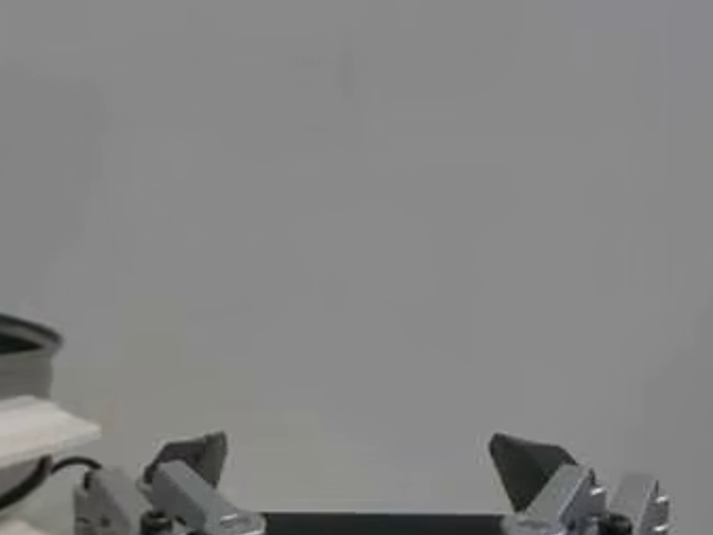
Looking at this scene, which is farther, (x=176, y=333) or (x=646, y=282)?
(x=176, y=333)

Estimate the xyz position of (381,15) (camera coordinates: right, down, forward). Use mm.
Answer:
(20, -209, 582)

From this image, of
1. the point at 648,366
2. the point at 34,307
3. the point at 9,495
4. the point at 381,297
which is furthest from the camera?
the point at 34,307

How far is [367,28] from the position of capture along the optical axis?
585mm

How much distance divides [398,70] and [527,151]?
0.411 ft

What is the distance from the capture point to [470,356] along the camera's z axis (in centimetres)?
55.1

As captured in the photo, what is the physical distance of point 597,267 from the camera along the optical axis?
1.732 ft

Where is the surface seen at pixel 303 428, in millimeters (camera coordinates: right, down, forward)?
(-45, 137, 585)

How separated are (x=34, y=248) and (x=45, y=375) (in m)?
0.373

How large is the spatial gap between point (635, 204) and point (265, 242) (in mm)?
299

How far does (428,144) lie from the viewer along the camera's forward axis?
568mm

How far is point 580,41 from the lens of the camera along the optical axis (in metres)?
0.539

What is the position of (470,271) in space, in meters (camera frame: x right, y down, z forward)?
(0.090, 0.004, 0.554)

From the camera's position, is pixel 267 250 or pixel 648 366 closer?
pixel 648 366

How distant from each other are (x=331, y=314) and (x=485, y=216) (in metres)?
0.150

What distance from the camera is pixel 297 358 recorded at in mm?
591

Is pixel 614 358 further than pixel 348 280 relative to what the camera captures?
No

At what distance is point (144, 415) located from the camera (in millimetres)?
627

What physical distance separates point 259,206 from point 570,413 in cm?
30.6

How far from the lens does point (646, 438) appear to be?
1.684 feet

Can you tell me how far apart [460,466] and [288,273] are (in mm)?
212

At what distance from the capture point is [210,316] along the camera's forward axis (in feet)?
2.013

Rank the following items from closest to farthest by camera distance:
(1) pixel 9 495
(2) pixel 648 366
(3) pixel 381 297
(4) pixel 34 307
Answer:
1. (1) pixel 9 495
2. (2) pixel 648 366
3. (3) pixel 381 297
4. (4) pixel 34 307
